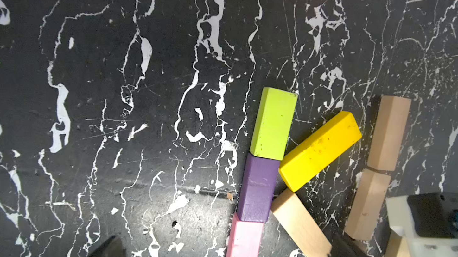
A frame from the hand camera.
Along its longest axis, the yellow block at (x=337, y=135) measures 9.2 cm.
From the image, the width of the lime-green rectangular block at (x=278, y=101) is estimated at 3.2 cm.
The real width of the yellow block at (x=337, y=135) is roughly 3.3 cm.
